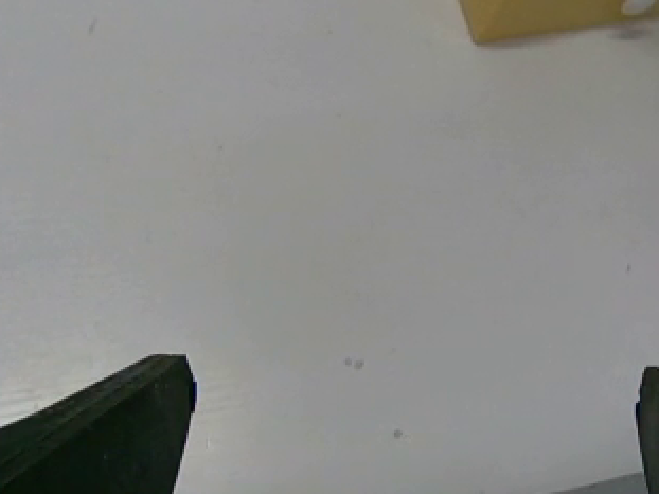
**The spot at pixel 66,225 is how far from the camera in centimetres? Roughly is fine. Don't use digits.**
Forty-one centimetres.

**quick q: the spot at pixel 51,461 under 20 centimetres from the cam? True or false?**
True.

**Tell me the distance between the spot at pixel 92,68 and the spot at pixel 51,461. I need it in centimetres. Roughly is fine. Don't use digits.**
Thirty-five centimetres.

